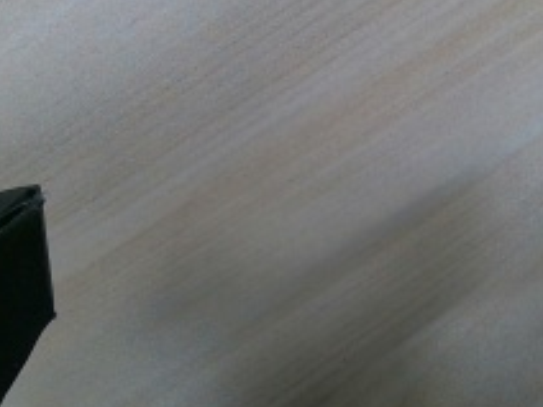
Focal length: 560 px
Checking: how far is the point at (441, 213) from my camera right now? 12.3 centimeters
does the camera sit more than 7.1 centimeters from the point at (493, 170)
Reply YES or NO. YES
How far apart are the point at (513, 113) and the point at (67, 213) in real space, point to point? 10.1 centimeters
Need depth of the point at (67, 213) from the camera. 12.6 centimeters
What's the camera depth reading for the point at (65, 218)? 12.6 centimeters
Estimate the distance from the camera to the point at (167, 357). 12.8 centimeters
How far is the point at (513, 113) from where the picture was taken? 12.1 centimeters
